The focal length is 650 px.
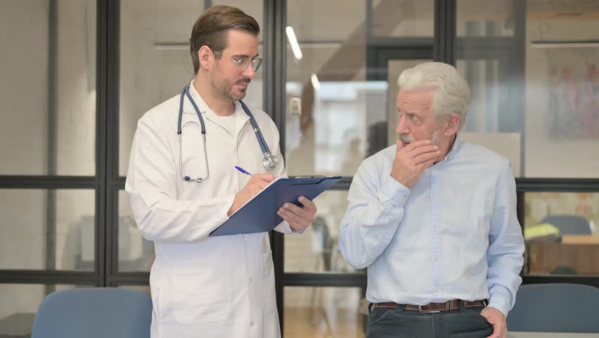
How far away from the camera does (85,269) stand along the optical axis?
11.7ft

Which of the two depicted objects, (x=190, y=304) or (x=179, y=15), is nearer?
(x=190, y=304)

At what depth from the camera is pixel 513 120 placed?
136 inches

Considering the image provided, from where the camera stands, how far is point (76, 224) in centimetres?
356

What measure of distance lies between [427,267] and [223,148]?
0.88 m

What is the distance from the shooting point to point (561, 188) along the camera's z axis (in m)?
3.43

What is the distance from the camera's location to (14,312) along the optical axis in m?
3.60

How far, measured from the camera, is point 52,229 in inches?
141

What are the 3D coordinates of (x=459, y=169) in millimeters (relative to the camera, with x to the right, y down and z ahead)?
(580, 1, 2344)

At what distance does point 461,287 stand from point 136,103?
2.11 m

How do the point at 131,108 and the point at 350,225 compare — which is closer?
the point at 350,225

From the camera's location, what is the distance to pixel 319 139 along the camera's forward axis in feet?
11.4

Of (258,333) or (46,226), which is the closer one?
(258,333)

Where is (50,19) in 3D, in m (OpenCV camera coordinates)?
(-1.38, -0.83, 3.57)

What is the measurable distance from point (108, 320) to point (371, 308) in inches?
47.7

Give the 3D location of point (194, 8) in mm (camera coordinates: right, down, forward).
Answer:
(-575, -875, 3535)

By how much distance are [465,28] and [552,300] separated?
1469mm

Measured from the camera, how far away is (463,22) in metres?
3.46

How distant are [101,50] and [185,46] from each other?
0.46 m

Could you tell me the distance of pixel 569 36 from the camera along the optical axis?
3.45 metres

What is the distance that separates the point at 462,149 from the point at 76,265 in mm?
2260
